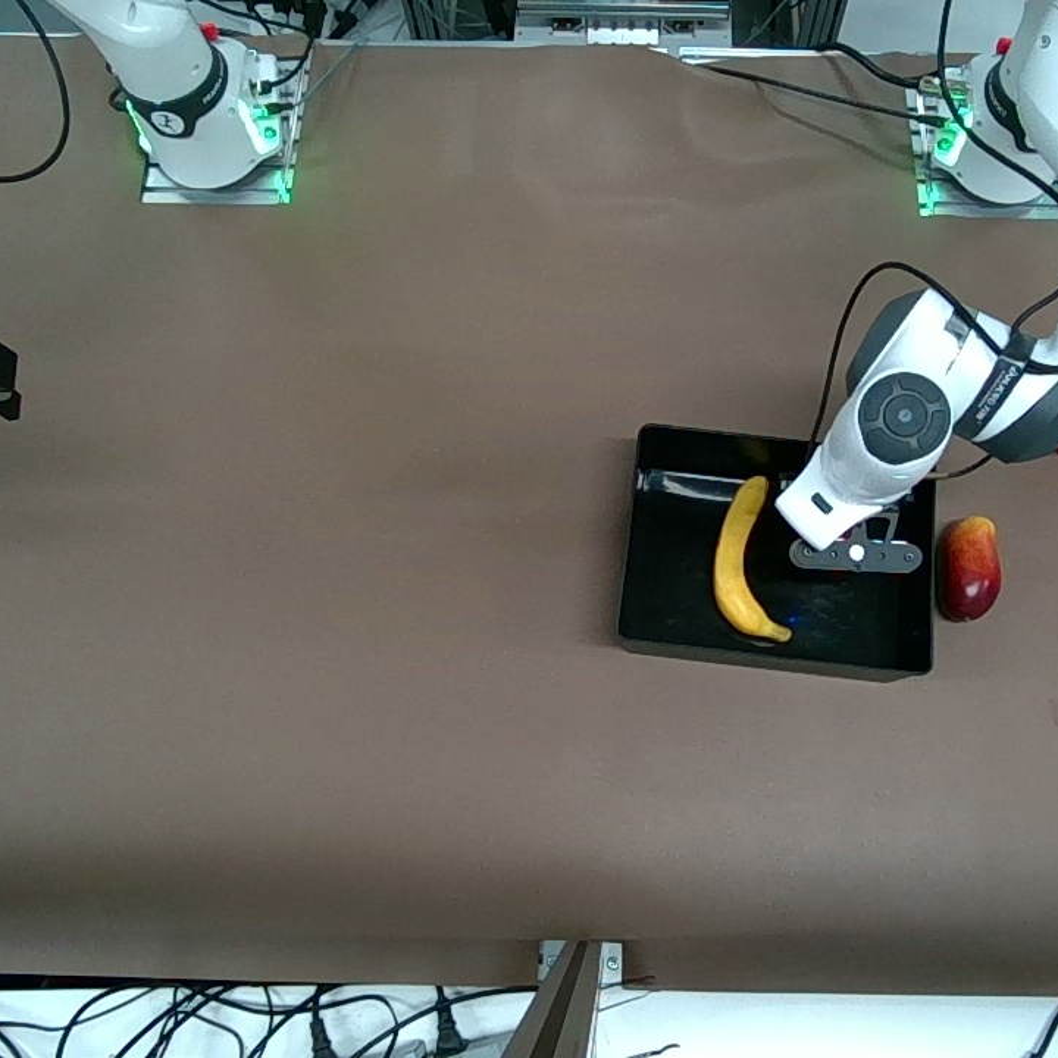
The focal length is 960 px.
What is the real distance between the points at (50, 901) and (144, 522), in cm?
41.4
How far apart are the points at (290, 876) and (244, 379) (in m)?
0.58
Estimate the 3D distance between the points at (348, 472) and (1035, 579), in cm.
80.5
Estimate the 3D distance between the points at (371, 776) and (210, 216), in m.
0.76
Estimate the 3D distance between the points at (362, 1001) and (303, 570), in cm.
45.8
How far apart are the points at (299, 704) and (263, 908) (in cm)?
20.8
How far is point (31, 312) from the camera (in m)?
1.21
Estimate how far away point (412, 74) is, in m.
1.32
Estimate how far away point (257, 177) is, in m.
1.28
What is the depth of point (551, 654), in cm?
106.8
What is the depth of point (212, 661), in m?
1.06
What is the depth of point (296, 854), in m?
1.00
